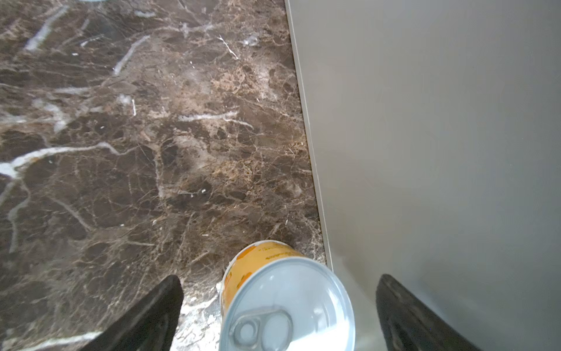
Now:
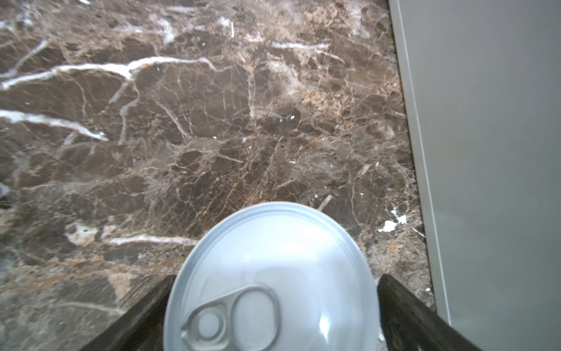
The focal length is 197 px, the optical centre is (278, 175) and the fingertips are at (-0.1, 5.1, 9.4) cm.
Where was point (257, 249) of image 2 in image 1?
out of view
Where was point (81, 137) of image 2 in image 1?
out of view
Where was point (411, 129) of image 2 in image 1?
[315, 186]
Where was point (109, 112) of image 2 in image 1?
out of view
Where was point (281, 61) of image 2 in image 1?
[189, 135]
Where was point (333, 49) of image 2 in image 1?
[242, 116]
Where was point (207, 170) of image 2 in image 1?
[117, 259]
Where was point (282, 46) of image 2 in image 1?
[190, 118]
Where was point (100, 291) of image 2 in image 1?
out of view
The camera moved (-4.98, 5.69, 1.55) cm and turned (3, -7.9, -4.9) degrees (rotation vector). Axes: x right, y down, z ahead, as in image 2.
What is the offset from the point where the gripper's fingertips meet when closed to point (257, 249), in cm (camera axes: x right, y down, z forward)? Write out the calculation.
Same point in image 1: out of view, so can't triangulate
Depth: about 7.5 cm
Right of the camera: about -0.8 cm
Down from the camera: about 2.6 cm
From the fingertips = (right, down, depth) - fingertips = (-0.8, 2.6, 7.5) - (-0.1, 5.1, 9.4) = (-0.7, -2.5, -1.9) cm
Between the fingers? no
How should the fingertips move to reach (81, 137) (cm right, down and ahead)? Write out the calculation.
Same point in image 1: out of view, so can't triangulate
Depth: about 12.5 cm
Right of the camera = (x - centre x) * depth / focal length = (81 - 278) * 12.5 / 197 = -12.5 cm
Down from the camera = (y - centre y) * depth / focal length = (137 - 175) * 12.5 / 197 = -2.4 cm
From the fingertips = (right, down, depth) - fingertips = (-12.5, -2.4, 12.5) - (-0.1, 5.1, 9.4) = (-12.4, -7.5, 3.1) cm
Between the fingers? no
